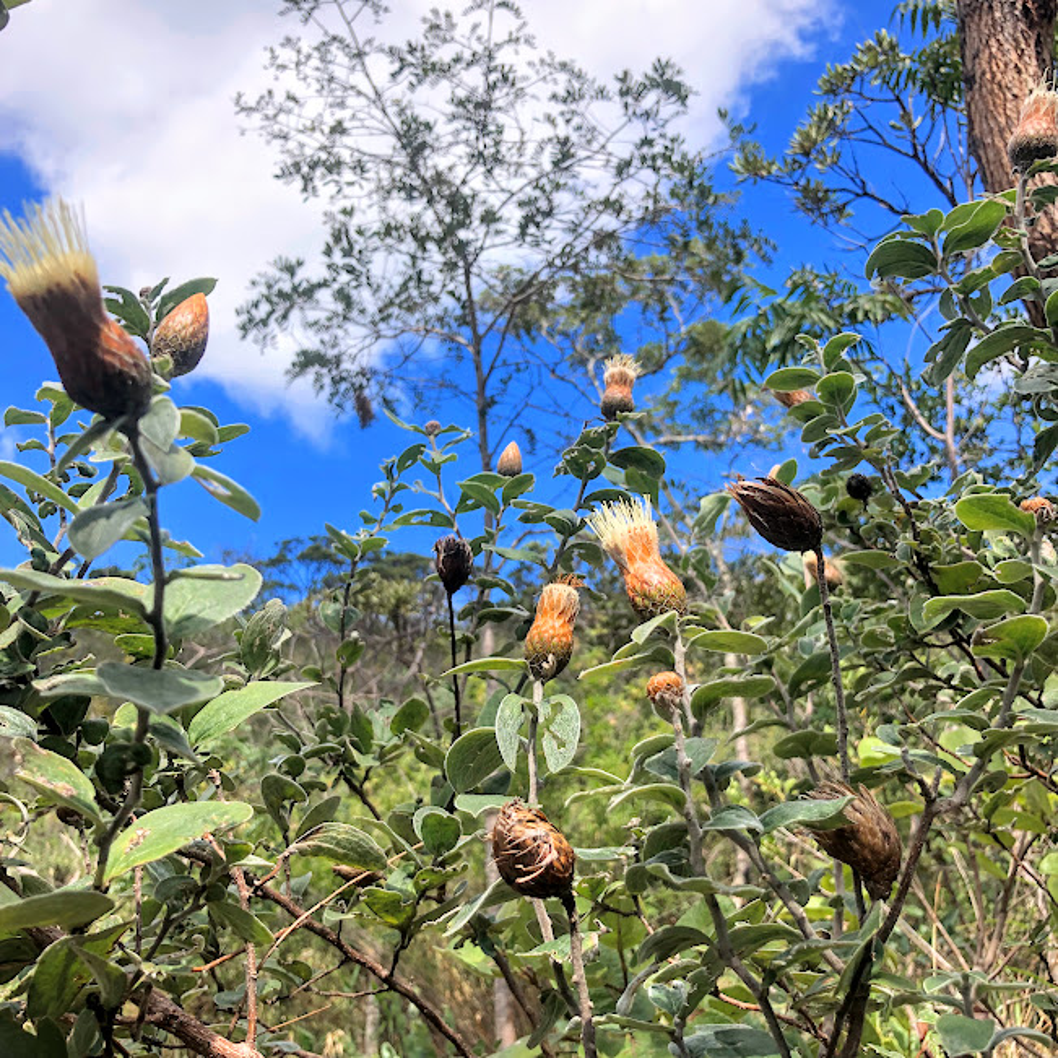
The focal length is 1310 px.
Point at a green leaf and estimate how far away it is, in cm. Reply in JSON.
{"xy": [171, 832], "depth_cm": 45.7}
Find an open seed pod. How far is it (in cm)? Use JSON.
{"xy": [532, 852], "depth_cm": 49.8}
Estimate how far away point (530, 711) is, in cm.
59.8
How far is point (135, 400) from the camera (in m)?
0.409
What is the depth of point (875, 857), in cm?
53.8
